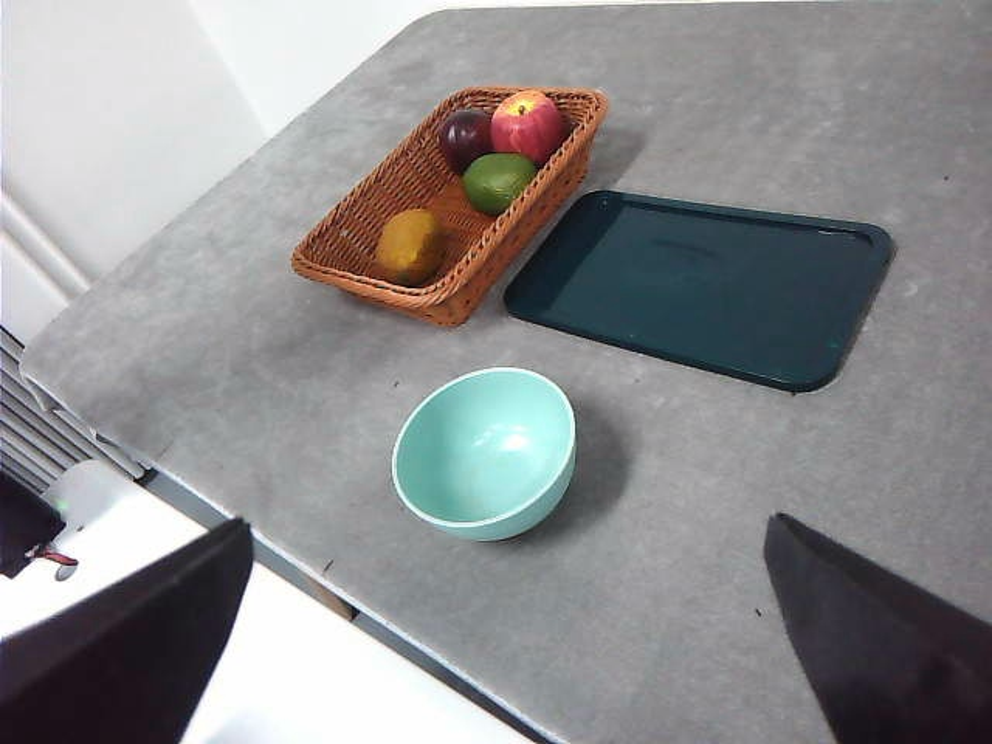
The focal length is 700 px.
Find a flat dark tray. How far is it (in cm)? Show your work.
Position in the image: (699, 282)
Opposite edges: (546, 237), (865, 317)
Size in the image = √((865 − 546)² + (317 − 237)²) = 329 px
Actual size ≈ 27.0 cm
Depth = focal length × actual size / size in the image = 700 × 27.0 / 329 = 57.4 cm
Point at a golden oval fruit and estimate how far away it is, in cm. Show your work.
Position in the image: (408, 242)
Opposite edges: (377, 247), (444, 247)
Size in the image = 444 − 377 = 67 px
Actual size ≈ 6.1 cm
Depth = focal length × actual size / size in the image = 700 × 6.1 / 67 = 63.7 cm
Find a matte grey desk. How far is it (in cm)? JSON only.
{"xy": [867, 467], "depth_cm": 41.0}
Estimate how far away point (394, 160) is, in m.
0.689
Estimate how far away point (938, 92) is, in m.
0.612
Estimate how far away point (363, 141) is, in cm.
86.7
